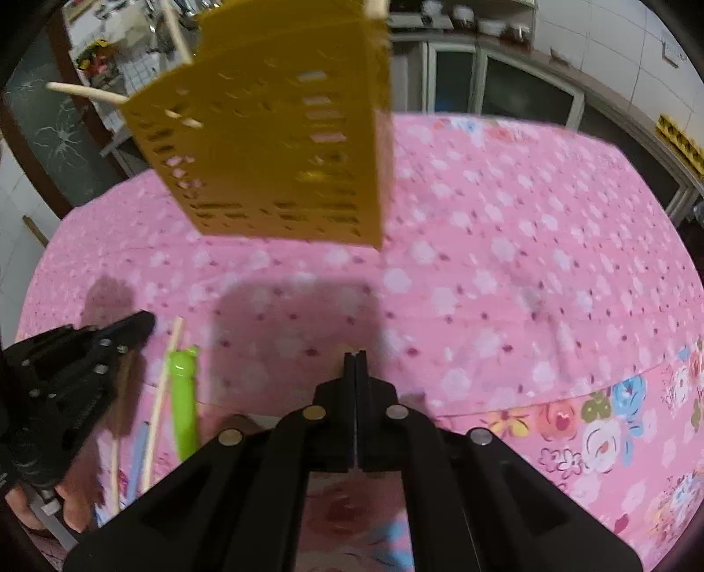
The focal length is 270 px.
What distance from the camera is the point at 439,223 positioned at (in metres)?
0.168

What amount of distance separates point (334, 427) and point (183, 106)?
0.508 ft

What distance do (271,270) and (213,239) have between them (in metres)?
0.067

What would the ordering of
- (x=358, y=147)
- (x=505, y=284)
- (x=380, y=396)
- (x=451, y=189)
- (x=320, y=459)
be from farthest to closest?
1. (x=451, y=189)
2. (x=505, y=284)
3. (x=358, y=147)
4. (x=380, y=396)
5. (x=320, y=459)

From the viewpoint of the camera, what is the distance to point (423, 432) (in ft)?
0.221

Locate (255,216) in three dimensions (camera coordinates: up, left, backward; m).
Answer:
(0.046, 0.062, -0.162)

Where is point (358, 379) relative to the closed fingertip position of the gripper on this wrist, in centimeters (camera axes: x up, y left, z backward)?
(0.4, -0.1, 3.4)

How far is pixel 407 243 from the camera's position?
16.2 centimetres

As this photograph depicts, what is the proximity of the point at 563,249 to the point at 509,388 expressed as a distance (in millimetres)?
111

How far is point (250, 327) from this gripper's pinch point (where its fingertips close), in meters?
0.063

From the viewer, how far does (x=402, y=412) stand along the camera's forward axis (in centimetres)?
7.7

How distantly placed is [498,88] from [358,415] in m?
1.361

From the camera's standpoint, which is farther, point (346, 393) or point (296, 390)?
point (296, 390)

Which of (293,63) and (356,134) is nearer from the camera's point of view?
(293,63)

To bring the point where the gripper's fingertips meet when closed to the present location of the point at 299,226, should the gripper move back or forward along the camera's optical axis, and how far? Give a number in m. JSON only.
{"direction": "forward", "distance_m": 0.034}

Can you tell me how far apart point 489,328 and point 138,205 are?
36.8 cm

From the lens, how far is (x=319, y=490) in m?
0.100

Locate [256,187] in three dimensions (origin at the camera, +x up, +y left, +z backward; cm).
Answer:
(5.7, 5.4, -13.9)

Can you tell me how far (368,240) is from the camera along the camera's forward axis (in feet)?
0.530

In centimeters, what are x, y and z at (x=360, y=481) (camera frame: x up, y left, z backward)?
(-8.7, -0.3, -10.1)

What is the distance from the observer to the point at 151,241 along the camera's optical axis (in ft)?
0.653

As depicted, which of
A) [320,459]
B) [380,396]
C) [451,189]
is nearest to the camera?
[320,459]

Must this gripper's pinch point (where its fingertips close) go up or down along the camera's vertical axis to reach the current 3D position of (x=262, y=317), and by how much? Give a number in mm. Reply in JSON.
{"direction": "up", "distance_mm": 20}

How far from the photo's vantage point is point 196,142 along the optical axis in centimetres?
11.3

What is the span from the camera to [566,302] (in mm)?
129

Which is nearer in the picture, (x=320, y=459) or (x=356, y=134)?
(x=320, y=459)

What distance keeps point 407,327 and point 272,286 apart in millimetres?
82
